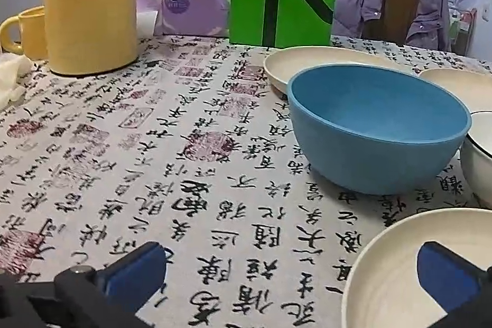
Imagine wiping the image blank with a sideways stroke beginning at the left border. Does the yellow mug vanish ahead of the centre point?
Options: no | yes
yes
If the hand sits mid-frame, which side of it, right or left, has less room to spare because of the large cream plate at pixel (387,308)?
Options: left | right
right
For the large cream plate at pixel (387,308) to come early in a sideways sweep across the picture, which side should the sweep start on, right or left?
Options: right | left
right
